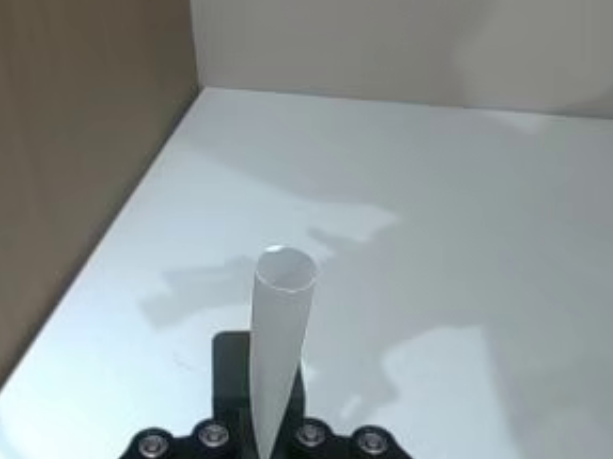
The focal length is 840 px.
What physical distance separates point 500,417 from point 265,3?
1.411 ft

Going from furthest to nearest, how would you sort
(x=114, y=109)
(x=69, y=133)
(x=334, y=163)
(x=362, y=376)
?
(x=334, y=163) > (x=114, y=109) > (x=69, y=133) > (x=362, y=376)

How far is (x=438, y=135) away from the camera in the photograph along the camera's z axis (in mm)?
755

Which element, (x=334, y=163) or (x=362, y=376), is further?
(x=334, y=163)

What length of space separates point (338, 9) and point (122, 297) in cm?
33.1

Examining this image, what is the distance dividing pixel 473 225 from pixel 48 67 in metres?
0.328

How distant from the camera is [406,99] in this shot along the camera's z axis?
0.793m

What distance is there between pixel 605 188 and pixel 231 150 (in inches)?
12.04

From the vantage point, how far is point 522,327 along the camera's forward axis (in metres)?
0.549

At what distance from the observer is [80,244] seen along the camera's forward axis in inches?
23.54

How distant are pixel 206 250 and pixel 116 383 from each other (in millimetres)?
139

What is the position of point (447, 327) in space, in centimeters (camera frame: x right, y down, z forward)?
(8.8, 6.1, 54.8)

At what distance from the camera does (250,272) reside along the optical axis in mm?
593

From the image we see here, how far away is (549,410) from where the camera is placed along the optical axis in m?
0.491

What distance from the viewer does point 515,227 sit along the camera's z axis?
2.095 ft

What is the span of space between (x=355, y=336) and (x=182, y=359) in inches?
4.28

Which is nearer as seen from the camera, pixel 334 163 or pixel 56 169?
pixel 56 169

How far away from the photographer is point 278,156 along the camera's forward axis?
0.725 m

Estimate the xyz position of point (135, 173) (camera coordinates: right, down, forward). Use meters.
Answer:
(-0.142, -0.046, 0.689)

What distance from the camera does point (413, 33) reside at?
0.744 metres

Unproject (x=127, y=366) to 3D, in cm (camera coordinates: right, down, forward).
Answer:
(-11.2, 8.4, 51.9)

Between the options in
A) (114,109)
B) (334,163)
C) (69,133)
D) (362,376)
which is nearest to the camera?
(362,376)

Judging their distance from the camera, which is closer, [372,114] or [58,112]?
[58,112]
